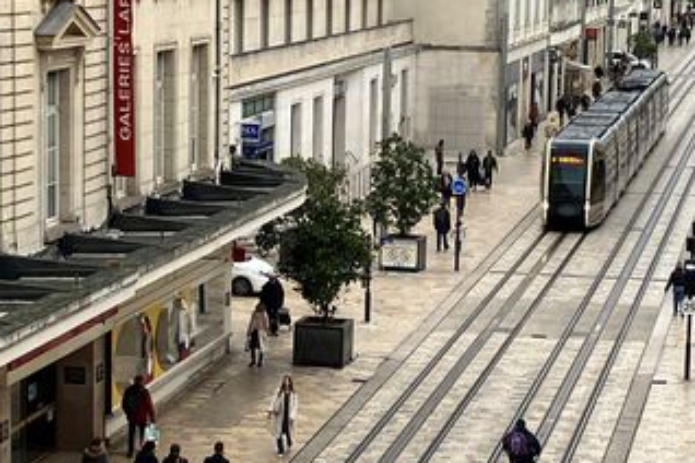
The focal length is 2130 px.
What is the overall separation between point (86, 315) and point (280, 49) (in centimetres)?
3429

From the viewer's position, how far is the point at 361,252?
133 ft

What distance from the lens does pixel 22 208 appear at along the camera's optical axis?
2965 centimetres

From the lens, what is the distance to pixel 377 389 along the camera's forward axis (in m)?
38.9

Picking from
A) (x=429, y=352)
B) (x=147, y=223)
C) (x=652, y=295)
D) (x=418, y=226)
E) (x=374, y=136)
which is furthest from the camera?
(x=374, y=136)

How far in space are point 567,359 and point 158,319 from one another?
32.1 ft

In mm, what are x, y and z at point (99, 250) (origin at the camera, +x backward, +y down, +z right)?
(-30710, 267, -3585)

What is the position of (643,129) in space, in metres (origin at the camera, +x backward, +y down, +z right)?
(-77.56, -3.67, 10.71)

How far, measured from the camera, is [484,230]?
61.1 meters

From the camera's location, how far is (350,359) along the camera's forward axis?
41.3m

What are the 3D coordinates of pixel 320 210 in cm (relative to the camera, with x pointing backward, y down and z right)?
(-4019, -39, -52)

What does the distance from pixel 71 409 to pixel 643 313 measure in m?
18.5

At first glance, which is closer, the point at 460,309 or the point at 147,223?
the point at 147,223

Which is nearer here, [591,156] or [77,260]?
[77,260]

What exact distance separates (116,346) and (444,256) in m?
22.9

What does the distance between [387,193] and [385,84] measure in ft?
79.3

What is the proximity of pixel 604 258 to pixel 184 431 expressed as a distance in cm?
2389

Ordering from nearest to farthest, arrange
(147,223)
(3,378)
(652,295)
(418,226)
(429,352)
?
(3,378) → (147,223) → (429,352) → (652,295) → (418,226)

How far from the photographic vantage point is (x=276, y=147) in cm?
6082

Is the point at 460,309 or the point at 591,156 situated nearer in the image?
the point at 460,309

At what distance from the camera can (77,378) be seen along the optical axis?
3290 centimetres

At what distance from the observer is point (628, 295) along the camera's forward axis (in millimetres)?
50572

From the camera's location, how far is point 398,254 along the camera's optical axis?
52662mm
